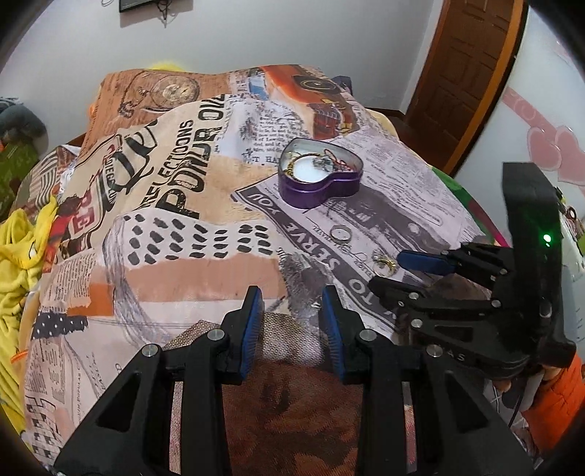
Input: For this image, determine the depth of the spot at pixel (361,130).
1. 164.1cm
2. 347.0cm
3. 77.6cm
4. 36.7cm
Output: 4
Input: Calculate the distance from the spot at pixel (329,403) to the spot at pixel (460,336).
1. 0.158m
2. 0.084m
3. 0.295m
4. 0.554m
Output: 2
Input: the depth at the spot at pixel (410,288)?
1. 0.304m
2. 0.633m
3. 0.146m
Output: 3
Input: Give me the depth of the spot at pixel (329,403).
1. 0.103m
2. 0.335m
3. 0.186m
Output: 1
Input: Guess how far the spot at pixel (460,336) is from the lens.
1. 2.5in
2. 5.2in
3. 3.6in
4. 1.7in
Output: 3
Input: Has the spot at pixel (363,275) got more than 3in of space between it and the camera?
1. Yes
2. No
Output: 1
